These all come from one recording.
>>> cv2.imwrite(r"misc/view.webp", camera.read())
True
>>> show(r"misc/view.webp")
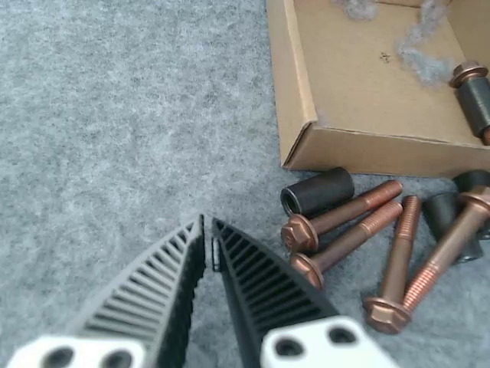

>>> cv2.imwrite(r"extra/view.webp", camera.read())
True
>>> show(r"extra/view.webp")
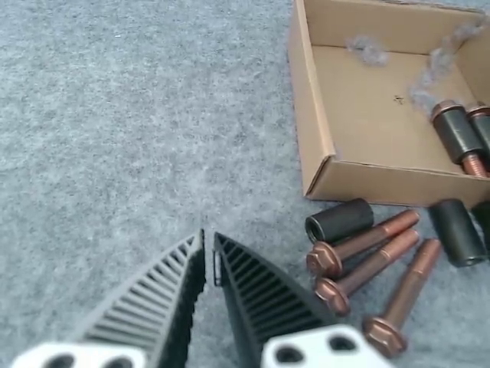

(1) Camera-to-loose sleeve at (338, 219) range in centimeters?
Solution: approximately 16.6 cm
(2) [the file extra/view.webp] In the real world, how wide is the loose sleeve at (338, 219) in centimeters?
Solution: approximately 1.6 cm
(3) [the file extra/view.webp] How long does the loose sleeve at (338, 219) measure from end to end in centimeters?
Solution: approximately 3.3 cm
